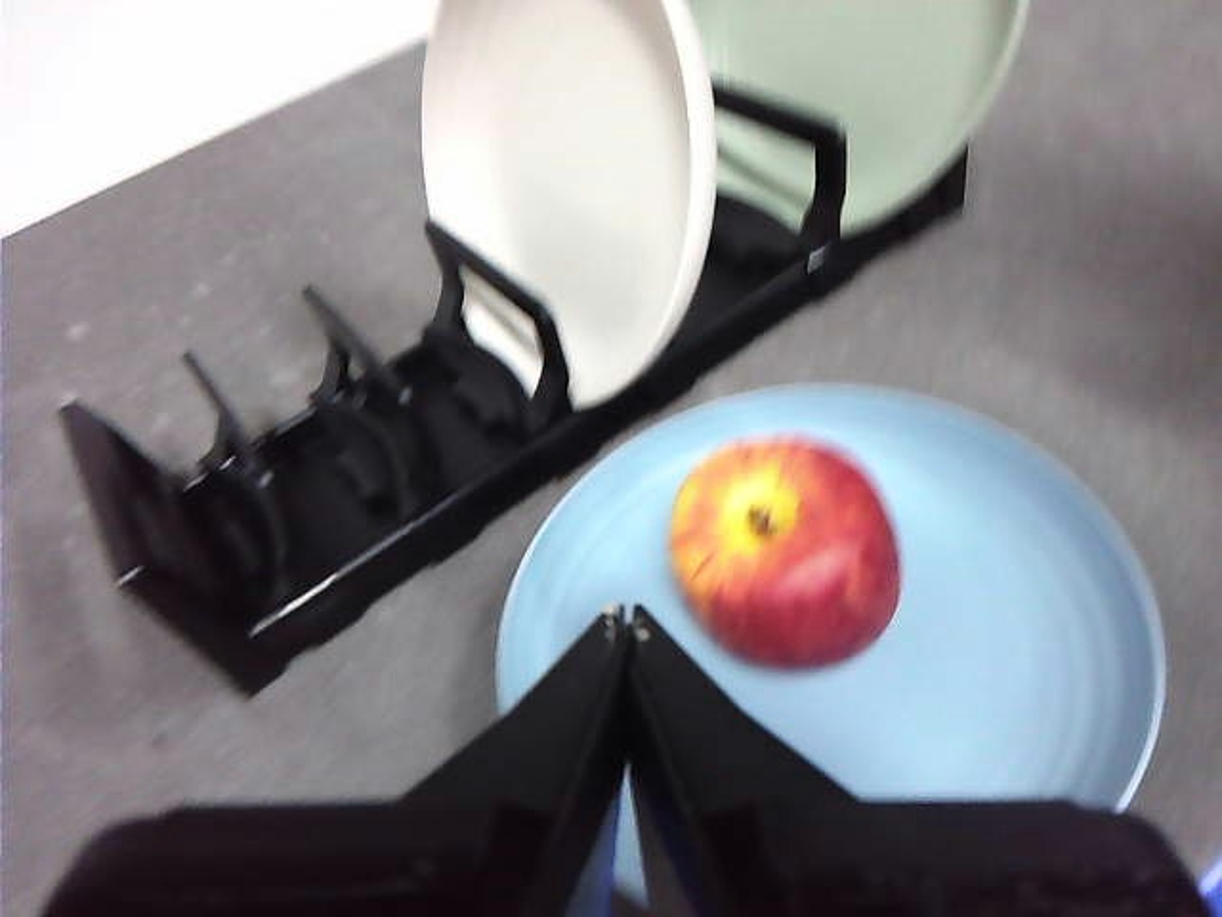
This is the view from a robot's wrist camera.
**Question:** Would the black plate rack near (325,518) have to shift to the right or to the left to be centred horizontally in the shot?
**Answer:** Right.

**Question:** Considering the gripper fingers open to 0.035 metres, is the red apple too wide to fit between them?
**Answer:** Yes.

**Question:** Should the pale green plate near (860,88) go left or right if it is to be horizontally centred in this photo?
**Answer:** Left.

